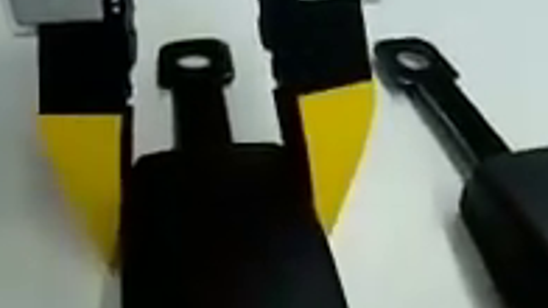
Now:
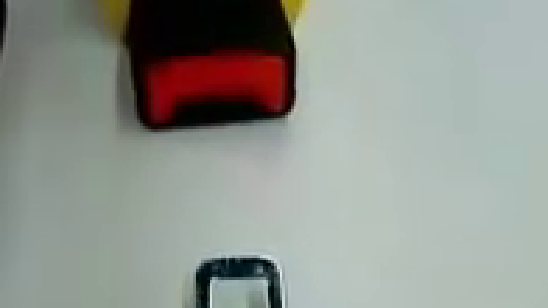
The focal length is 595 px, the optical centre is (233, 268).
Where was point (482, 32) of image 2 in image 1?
out of view
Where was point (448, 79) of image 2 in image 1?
out of view
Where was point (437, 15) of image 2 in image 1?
out of view
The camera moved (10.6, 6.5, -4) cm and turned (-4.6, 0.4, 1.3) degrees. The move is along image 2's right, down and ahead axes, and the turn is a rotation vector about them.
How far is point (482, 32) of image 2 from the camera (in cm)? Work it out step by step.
Same point in image 1: out of view, so can't triangulate
Estimated depth ≈ 23.2 cm
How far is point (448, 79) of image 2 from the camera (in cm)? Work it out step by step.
Same point in image 1: out of view, so can't triangulate
Estimated depth ≈ 21.4 cm
